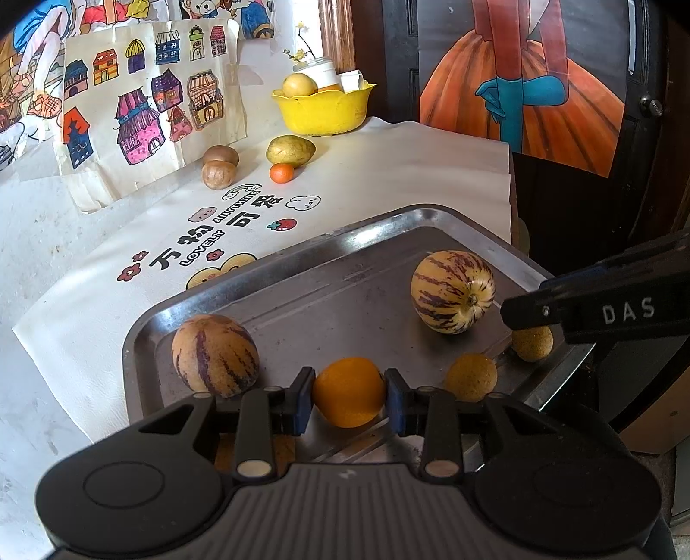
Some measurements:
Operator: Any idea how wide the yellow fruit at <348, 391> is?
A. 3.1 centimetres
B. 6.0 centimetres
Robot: A. 3.1 centimetres
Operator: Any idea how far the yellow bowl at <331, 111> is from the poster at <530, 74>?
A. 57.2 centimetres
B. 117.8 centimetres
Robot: A. 57.2 centimetres
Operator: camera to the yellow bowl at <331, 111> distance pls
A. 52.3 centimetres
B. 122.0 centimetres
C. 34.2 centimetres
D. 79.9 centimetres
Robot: A. 52.3 centimetres
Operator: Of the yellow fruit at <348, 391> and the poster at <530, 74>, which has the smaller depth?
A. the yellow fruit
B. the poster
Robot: A. the yellow fruit
